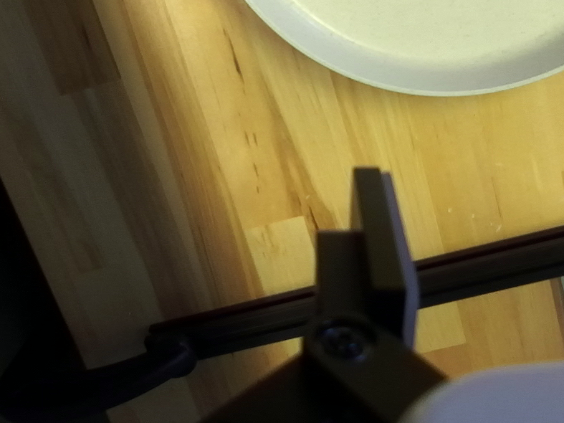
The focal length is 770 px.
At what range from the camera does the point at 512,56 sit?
37.6 centimetres

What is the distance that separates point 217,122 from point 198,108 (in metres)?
0.01

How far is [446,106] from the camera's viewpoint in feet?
1.29

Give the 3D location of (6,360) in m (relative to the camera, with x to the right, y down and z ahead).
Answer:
(-0.175, 0.095, 0.489)

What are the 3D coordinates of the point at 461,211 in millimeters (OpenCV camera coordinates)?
(98, 0, 415)

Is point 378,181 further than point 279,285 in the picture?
No

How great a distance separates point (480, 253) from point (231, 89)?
163 mm

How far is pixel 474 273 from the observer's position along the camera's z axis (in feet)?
1.39

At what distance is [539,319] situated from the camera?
17.25 inches

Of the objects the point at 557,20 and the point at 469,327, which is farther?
the point at 469,327

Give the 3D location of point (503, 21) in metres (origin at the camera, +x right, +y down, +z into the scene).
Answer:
(0.108, -0.093, 0.372)

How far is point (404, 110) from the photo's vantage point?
0.40m

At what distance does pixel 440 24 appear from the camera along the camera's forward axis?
1.226 ft

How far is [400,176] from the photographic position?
1.341 feet

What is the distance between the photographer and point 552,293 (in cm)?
43.2

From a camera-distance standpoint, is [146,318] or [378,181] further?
[146,318]

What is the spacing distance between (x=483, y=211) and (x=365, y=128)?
80 millimetres

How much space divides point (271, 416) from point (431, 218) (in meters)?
0.33

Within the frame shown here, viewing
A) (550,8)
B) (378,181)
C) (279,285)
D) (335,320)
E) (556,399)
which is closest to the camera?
(556,399)

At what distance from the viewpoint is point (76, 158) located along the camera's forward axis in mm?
413

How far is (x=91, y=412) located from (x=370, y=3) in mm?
268

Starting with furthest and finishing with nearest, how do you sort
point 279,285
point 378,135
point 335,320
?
point 279,285, point 378,135, point 335,320

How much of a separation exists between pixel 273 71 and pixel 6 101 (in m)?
0.14
